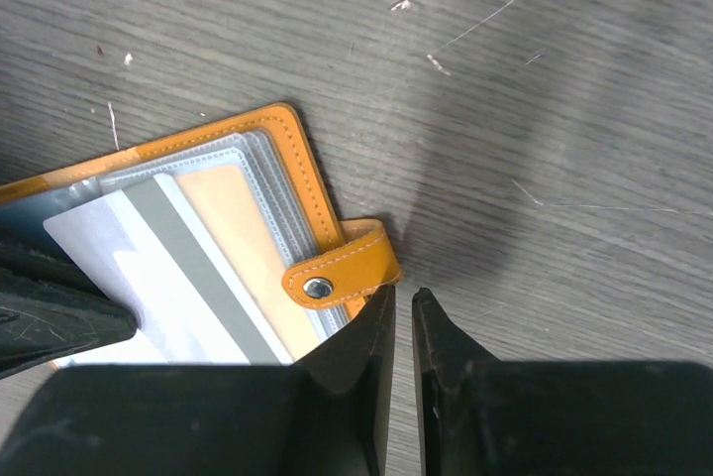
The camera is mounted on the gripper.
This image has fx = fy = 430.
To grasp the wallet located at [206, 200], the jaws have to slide left.
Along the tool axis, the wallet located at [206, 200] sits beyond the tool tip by 1.8 cm.
